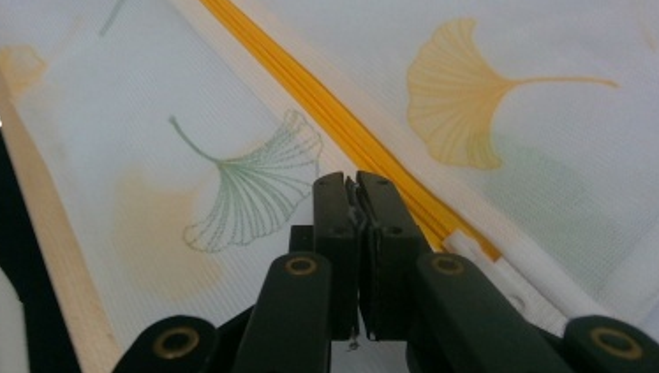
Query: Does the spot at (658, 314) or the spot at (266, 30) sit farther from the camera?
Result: spot at (266, 30)
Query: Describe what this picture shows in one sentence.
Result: A black gripper is held over a white item printed with green and yellow ginkgo leaves, with a yellow-orange zipper strip running diagonally across it.
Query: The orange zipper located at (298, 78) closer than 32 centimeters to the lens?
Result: Yes
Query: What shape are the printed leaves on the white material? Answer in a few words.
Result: Fan-shaped
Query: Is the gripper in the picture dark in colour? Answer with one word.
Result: Yes
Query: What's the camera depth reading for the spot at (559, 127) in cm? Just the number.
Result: 11.4
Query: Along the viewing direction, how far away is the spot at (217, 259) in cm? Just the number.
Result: 11.5
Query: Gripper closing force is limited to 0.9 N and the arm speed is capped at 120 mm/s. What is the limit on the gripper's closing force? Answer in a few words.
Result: 0.9 N
